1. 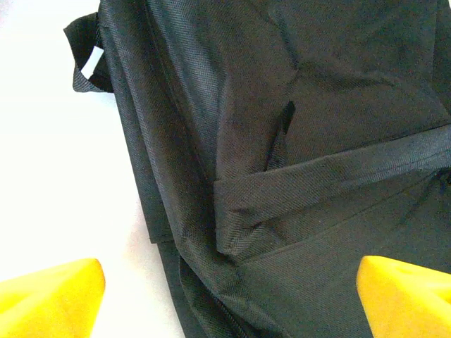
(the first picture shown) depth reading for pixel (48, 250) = 20.1 centimeters
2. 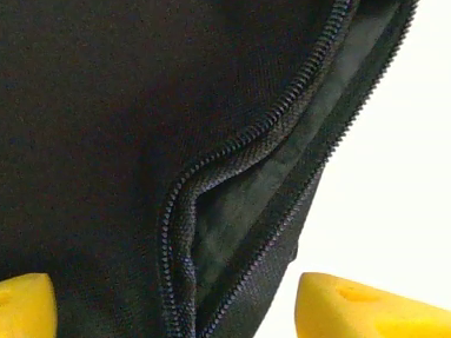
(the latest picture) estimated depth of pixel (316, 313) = 8.6 centimeters
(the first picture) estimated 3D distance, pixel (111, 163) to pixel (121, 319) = 12.0 centimeters
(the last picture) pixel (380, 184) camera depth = 20.7 centimeters
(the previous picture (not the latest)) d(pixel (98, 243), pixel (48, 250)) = 3.3 centimeters
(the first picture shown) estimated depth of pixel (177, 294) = 20.1 centimeters
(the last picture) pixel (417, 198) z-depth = 21.2 centimeters
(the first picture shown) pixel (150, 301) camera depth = 21.2 centimeters
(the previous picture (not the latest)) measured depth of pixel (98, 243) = 21.1 centimeters
